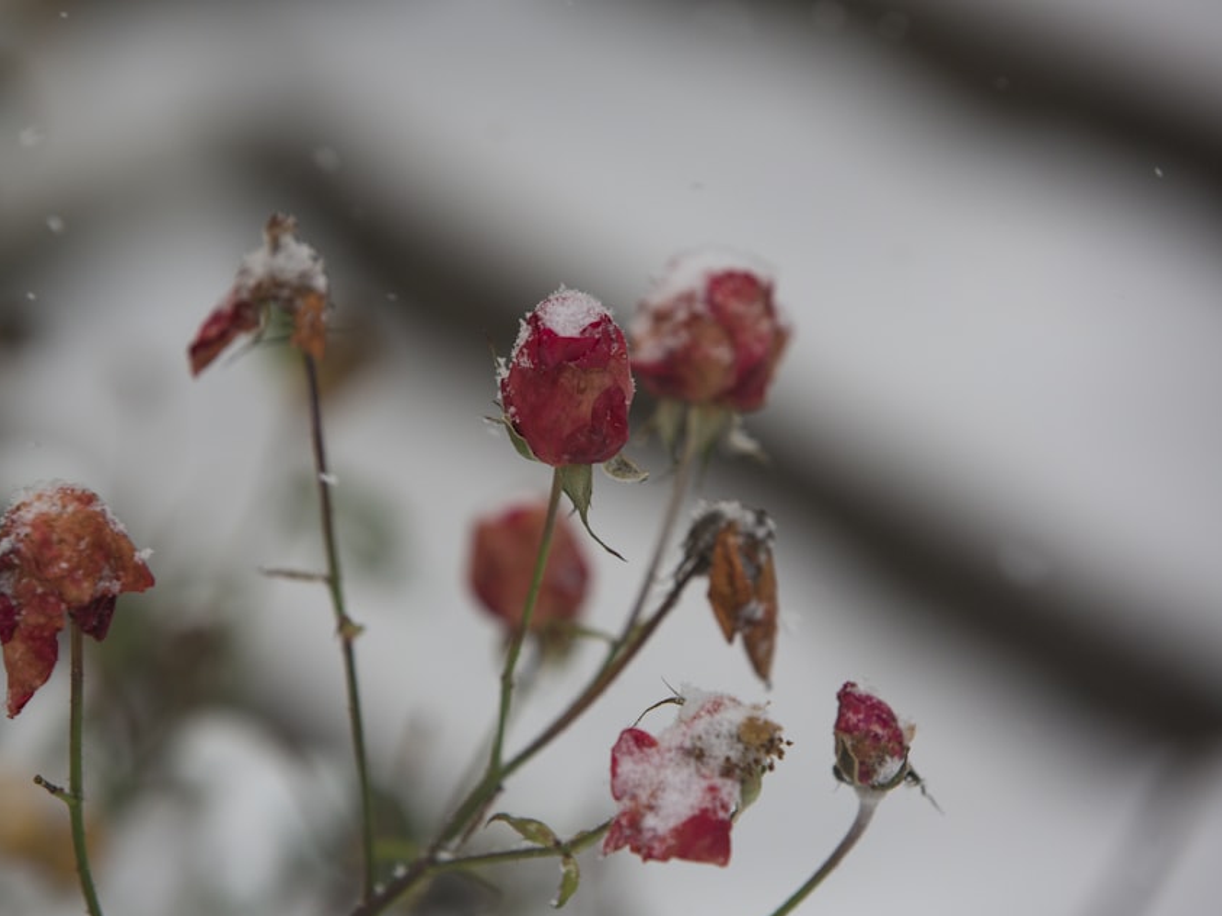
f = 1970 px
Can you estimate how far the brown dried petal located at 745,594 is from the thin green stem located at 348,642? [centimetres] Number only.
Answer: 8.0
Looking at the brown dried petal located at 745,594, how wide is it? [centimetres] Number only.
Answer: 1.3
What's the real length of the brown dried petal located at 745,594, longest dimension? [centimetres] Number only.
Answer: 3.0
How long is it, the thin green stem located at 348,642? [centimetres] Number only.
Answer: 10.4
